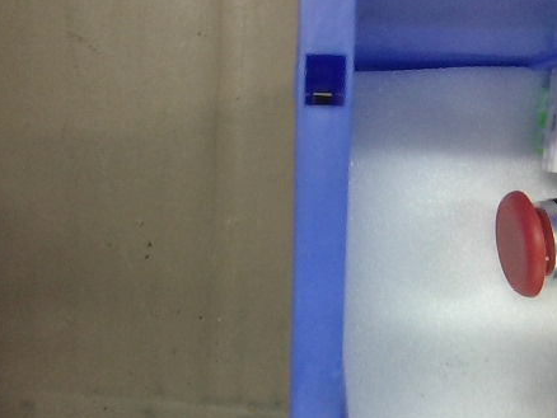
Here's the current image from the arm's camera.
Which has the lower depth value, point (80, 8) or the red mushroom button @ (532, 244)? That's the red mushroom button @ (532, 244).
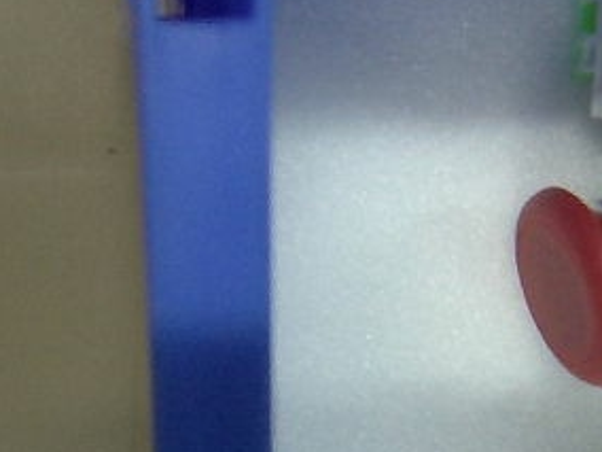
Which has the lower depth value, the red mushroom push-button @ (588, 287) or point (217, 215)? That's point (217, 215).
